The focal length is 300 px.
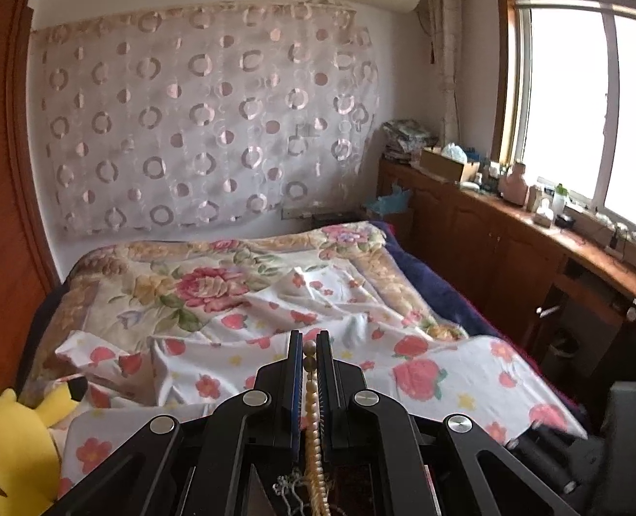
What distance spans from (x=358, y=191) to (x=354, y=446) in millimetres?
2241

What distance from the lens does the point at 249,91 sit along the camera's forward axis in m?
1.618

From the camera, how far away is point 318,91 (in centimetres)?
175.3

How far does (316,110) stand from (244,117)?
18.62 inches

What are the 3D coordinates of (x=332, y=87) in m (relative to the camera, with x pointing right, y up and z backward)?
(0.102, 1.140, -1.767)

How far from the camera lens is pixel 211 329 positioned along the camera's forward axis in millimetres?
794

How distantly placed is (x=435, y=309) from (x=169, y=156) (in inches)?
66.29

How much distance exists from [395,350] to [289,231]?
167.2cm

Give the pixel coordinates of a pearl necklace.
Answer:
[316, 459]

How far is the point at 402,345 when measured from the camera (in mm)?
619

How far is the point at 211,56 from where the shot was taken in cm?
142.1

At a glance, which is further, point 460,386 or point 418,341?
point 418,341

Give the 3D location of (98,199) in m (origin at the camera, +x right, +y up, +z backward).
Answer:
(-1.414, 0.392, -1.529)

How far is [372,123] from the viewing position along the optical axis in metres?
1.998

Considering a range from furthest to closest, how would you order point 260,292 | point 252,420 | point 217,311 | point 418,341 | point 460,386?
point 260,292 > point 217,311 > point 418,341 > point 460,386 > point 252,420

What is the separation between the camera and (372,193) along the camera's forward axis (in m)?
2.272

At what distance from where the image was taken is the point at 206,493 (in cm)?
4.1

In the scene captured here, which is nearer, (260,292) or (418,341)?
(418,341)
